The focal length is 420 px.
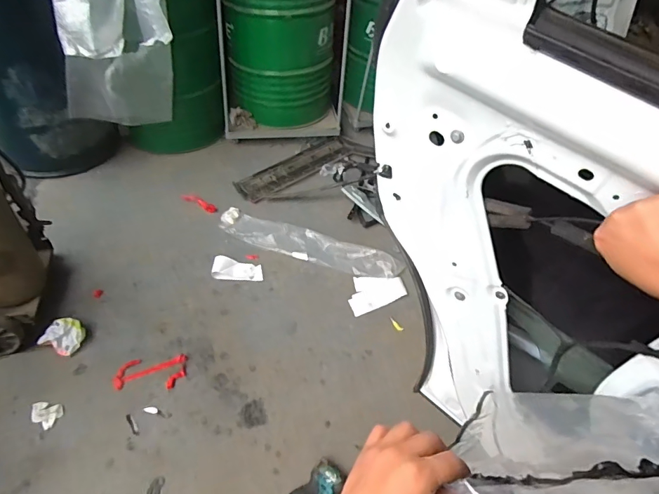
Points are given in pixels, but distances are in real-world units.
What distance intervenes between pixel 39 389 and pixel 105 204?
0.937m

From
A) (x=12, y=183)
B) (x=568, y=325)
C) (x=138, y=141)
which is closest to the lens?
(x=568, y=325)

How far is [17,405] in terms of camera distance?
1.238m

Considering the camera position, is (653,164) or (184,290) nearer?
(653,164)

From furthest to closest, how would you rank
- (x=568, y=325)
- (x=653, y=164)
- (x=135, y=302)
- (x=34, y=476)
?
(x=135, y=302)
(x=34, y=476)
(x=568, y=325)
(x=653, y=164)

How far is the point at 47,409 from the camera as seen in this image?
125.5cm

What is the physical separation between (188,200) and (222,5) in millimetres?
902

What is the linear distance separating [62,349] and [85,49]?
44.50 inches

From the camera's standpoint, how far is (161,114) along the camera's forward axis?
6.521 ft

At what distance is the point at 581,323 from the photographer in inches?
25.86

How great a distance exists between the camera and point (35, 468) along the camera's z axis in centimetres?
115.9

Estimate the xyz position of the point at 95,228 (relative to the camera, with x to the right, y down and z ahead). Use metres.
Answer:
(-1.055, -0.083, 1.842)

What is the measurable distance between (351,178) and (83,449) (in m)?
1.553

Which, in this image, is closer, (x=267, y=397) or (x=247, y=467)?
(x=247, y=467)

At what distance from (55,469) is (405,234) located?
120.8 centimetres

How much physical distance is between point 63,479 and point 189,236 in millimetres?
962

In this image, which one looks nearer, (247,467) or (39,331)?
(247,467)

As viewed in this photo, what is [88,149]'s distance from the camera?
6.568ft

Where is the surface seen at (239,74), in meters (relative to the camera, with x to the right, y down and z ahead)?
(-0.467, -0.893, 2.152)

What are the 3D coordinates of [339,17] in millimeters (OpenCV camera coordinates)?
(48, -1160, 2122)

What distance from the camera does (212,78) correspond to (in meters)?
2.009

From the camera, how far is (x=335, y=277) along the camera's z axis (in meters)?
1.729

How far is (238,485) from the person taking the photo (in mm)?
1156
